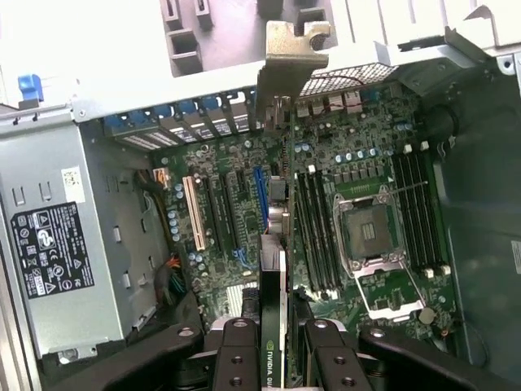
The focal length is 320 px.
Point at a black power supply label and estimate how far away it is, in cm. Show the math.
Pixel: (50, 240)
Edges: (42, 208), (61, 292)
Apparent span = √((61 - 42)² + (292 - 208)²) = 86 px
Actual span ≈ 6.4 cm
Depth = focal length × actual span / apparent span = 320 × 6.4 / 86 = 23.8 cm
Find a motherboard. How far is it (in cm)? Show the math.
Pixel: (368, 213)
Edges: (184, 264), (438, 203)
Apparent span = √((438 - 184)² + (264 - 203)²) = 261 px
Actual span ≈ 31.1 cm
Depth = focal length × actual span / apparent span = 320 × 31.1 / 261 = 38.1 cm
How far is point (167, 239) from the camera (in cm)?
37.8
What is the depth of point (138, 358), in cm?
9.2
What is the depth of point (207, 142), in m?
0.380
